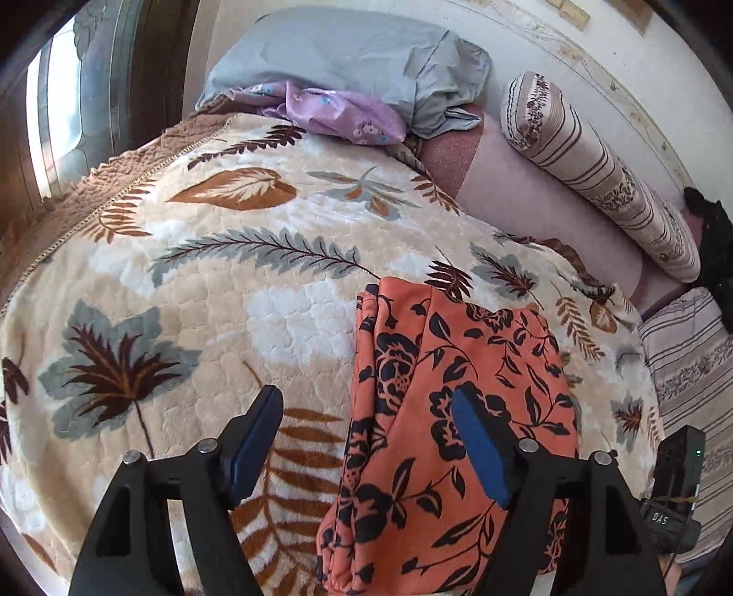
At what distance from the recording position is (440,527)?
13.5cm

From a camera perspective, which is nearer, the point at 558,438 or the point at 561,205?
the point at 558,438

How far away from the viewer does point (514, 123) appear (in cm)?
38.3

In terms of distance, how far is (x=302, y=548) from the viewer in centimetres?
13.1

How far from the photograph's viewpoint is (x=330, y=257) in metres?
0.298

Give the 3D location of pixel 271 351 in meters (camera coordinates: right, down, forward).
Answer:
(-0.074, 0.029, 0.212)

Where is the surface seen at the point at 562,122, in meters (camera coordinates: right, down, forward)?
(0.351, -0.343, 0.317)

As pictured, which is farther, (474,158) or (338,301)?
(474,158)

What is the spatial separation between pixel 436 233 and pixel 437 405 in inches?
11.87

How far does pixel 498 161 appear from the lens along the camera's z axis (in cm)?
46.9

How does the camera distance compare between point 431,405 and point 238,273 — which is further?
point 238,273

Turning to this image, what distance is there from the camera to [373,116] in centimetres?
41.3

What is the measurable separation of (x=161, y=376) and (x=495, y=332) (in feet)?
0.960

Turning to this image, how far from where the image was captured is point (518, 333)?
26.5cm

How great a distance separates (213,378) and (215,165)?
1.101 feet

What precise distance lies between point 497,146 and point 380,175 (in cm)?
27.0

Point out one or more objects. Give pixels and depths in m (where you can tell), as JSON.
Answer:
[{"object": "pink sheet", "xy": [527, 206], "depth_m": 0.499}, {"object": "purple floral cloth", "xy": [339, 115], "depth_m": 0.380}, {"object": "striped bolster", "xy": [605, 179]}, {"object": "grey pillow", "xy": [348, 60]}, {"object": "leaf-patterned blanket", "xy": [206, 294], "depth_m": 0.220}, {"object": "dark garment", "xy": [715, 239]}]

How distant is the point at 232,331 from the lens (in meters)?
0.210
